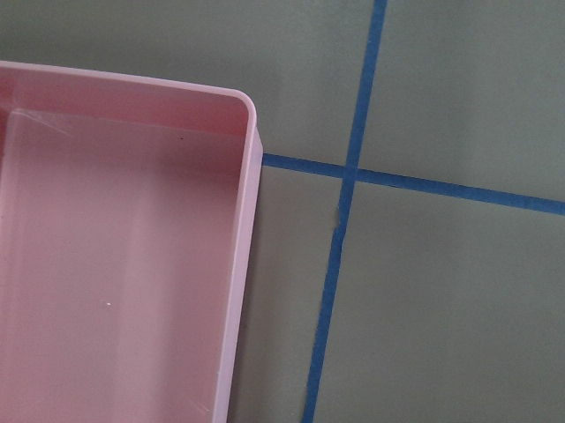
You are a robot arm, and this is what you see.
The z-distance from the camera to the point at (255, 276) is 0.337m.
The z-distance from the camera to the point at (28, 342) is 0.351m.
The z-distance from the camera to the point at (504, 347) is 0.320m.
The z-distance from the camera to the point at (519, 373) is 0.319m.
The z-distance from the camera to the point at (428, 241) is 0.325m.
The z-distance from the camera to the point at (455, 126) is 0.323m.
